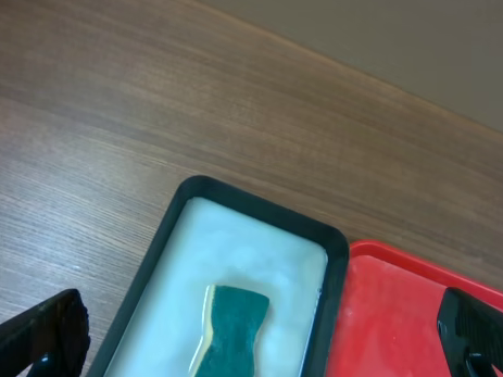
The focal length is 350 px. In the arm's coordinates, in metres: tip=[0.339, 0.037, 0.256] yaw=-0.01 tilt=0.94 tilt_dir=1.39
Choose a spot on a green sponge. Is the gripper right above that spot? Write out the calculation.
Green sponge: pixel (235, 312)
Spot straight below the gripper: (198, 344)
Error right in the image ≈ 0.030 m
Error up in the image ≈ 0.026 m
Image right, in the arm's axes = (cos(yaw), sin(yaw)) = (cos(-0.01), sin(-0.01)) = (1.000, -0.010)
Image up, in the arm's axes = (-sin(yaw), cos(yaw)) = (0.010, 1.000)
Move = error right * image right + error up * image up = 0.030 * (1.000, -0.010) + 0.026 * (0.010, 1.000) = (0.030, 0.026) m
New position = tip + move = (0.339, 0.037) + (0.030, 0.026) = (0.369, 0.063) m
Length of the move = sqrt(0.030^2 + 0.026^2) = 0.040 m
Lined up (within 0.02 m)? 0.040 >= 0.02, so no
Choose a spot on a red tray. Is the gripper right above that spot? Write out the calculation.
Red tray: pixel (387, 344)
Spot straight below the gripper: (198, 344)
Error right in the image ≈ 0.196 m
Error up in the image ≈ 0.001 m
Image right, in the arm's axes = (cos(yaw), sin(yaw)) = (cos(-0.01), sin(-0.01)) = (1.000, -0.010)
Image up, in the arm's axes = (-sin(yaw), cos(yaw)) = (0.010, 1.000)
Move = error right * image right + error up * image up = 0.196 * (1.000, -0.010) + 0.001 * (0.010, 1.000) = (0.196, -0.001) m
New position = tip + move = (0.339, 0.037) + (0.196, -0.001) = (0.535, 0.036) m
Length of the move = sqrt(0.196^2 + (-0.001)^2) = 0.196 m
Lined up (within 0.02 m)? 0.196 >= 0.02, so no
